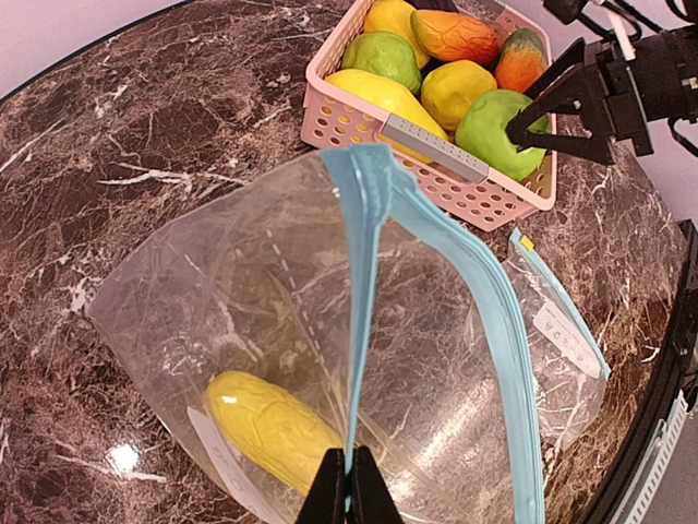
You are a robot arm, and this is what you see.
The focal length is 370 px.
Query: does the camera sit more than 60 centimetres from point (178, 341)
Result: nope
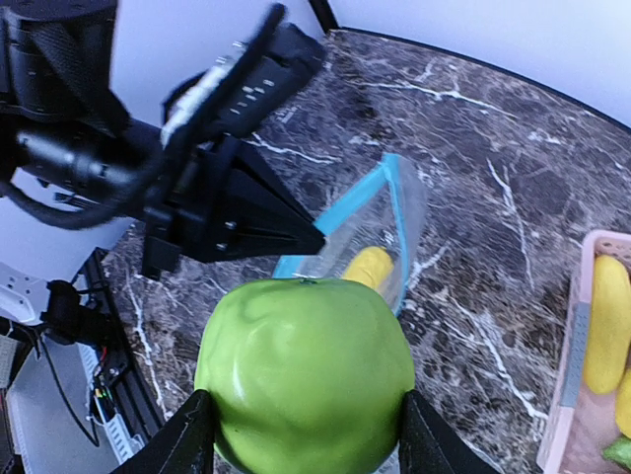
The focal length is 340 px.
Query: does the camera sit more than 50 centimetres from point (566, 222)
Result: nope
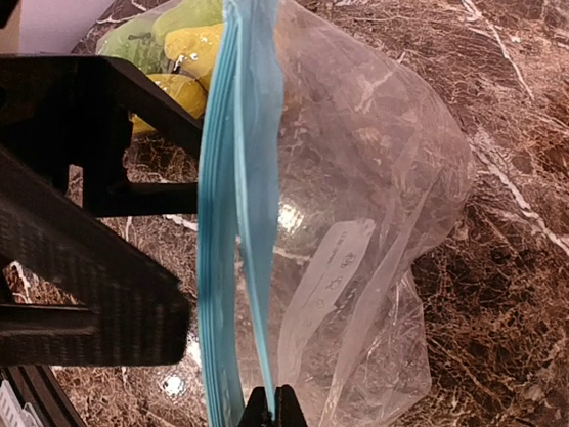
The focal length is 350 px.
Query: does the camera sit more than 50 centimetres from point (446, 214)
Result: nope
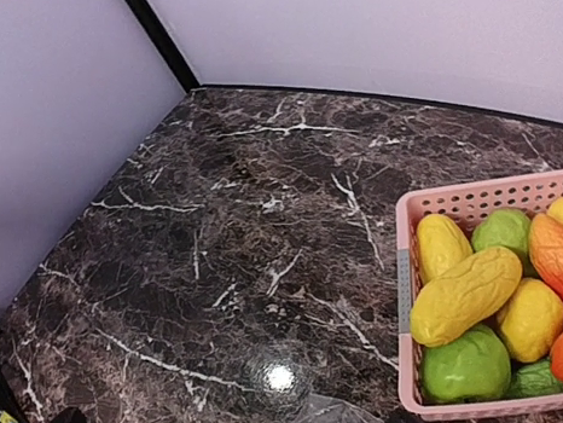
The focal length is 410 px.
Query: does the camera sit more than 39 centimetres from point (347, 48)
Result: yep
